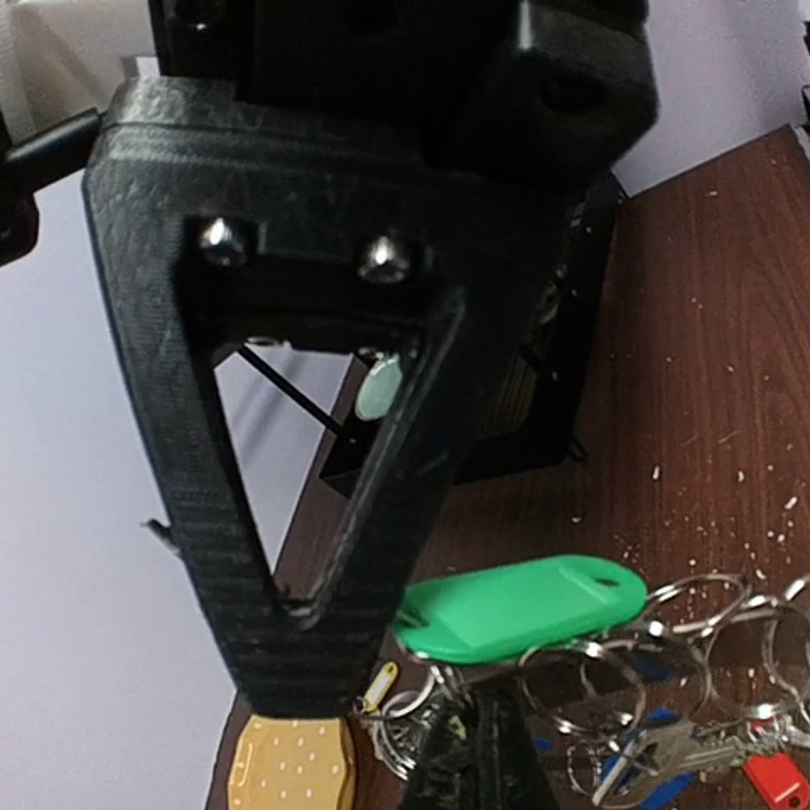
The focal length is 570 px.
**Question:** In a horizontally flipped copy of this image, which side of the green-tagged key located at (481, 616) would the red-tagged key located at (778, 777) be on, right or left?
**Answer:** left

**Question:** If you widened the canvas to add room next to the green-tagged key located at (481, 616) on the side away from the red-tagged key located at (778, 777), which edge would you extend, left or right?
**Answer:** left

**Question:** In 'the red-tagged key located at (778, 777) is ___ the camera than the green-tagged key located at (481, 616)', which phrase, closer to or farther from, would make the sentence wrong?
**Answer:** closer to

